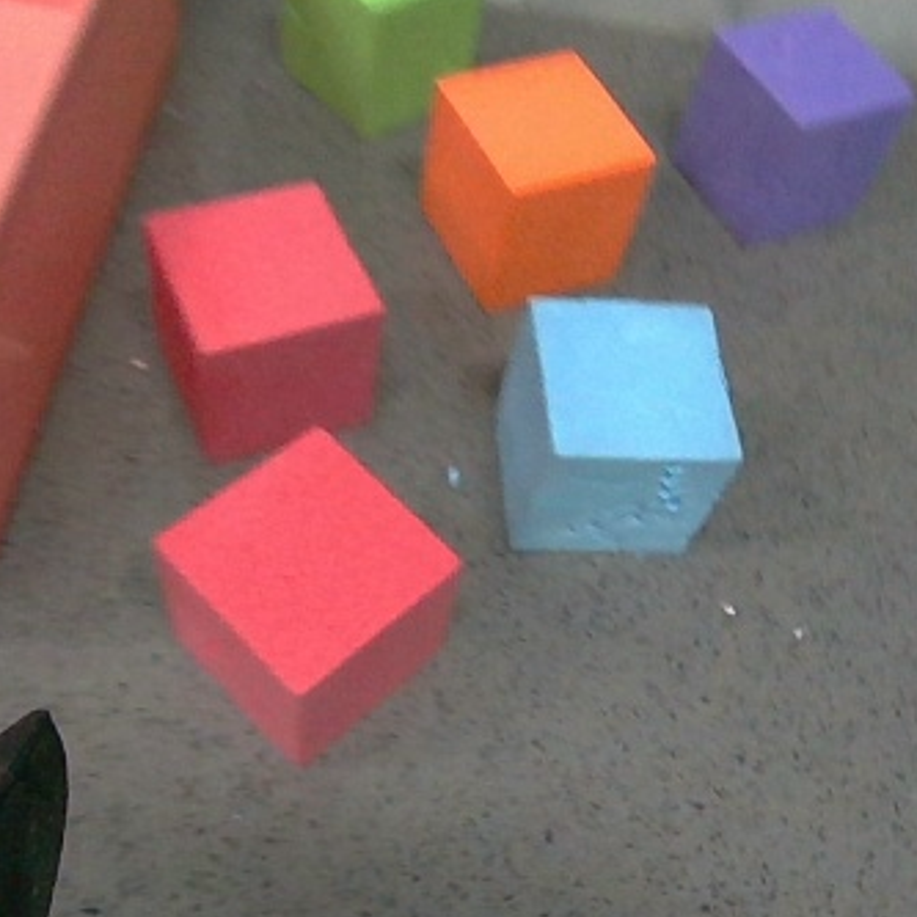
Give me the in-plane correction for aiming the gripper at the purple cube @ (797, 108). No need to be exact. It needs 5 inches right and 0 inches up.
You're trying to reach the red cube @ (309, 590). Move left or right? Left, I think.
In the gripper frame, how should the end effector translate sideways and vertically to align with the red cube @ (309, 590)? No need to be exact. You'd move 1 inch left and 3 inches down.
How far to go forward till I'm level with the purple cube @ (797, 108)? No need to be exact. About 14 inches along the axis.
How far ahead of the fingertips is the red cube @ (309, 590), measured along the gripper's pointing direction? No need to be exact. 6 inches.
